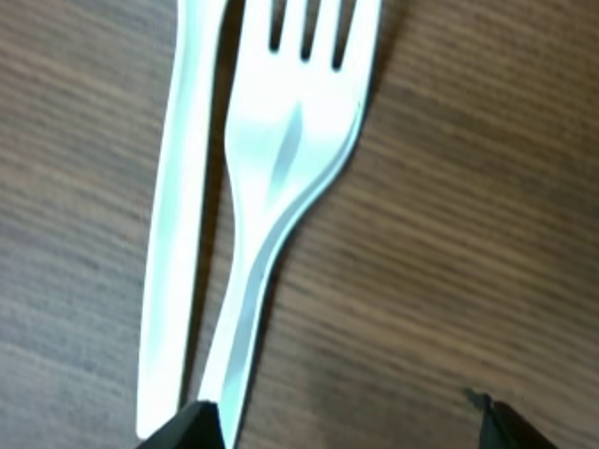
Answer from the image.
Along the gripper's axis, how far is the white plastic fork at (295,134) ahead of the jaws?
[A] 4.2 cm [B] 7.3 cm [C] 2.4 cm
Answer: [A]
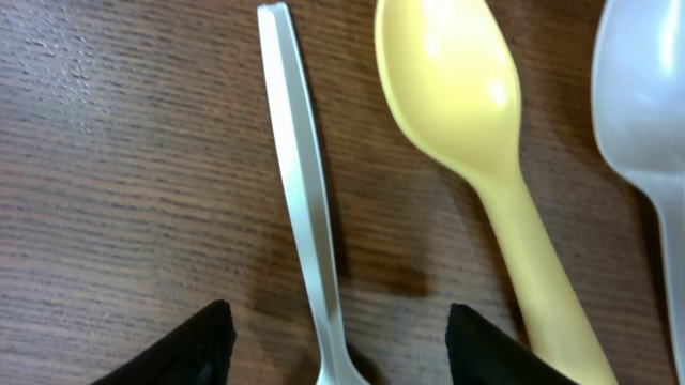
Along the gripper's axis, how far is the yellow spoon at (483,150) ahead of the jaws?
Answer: 1.5 cm
